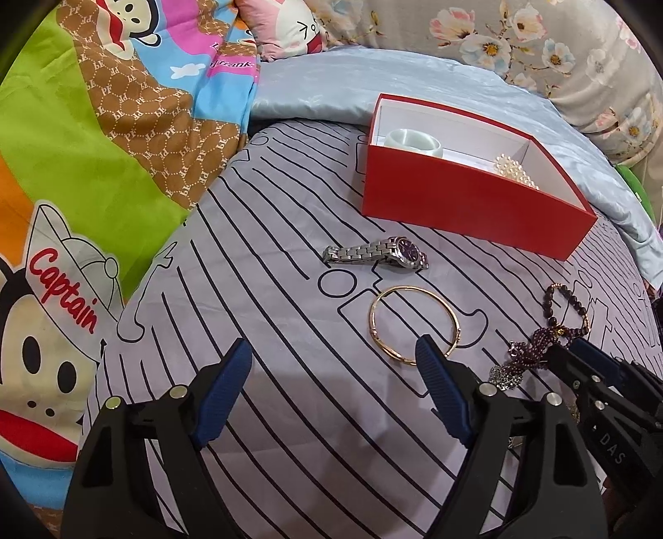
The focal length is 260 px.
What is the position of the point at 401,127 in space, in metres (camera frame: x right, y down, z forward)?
(0.094, -0.191, 0.296)

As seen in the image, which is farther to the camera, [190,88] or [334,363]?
[190,88]

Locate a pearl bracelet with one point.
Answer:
(516, 170)

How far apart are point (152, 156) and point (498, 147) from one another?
467 mm

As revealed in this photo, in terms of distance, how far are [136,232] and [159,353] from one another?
136mm

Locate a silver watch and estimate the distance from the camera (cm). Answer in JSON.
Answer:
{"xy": [379, 251], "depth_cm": 17.3}

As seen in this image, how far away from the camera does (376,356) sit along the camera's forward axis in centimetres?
14.1

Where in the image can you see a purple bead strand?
(535, 350)

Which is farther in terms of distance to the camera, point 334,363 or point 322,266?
point 322,266

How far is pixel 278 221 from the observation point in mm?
203

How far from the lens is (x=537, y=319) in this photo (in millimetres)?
151

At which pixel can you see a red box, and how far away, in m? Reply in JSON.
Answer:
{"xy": [464, 207], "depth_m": 0.179}

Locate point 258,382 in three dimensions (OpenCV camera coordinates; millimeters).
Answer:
(-41, 63, 129)

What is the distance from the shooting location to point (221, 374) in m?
0.081

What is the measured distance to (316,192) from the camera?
227 mm

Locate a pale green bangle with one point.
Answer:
(412, 143)

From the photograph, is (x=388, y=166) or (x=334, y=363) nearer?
(x=334, y=363)

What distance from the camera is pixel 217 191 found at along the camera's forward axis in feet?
0.745

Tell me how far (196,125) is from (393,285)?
1.165 ft

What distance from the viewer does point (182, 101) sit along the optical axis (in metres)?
0.254

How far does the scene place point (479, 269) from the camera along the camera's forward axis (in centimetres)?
17.8

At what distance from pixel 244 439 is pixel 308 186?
0.212 meters

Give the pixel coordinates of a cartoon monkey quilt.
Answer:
(104,145)
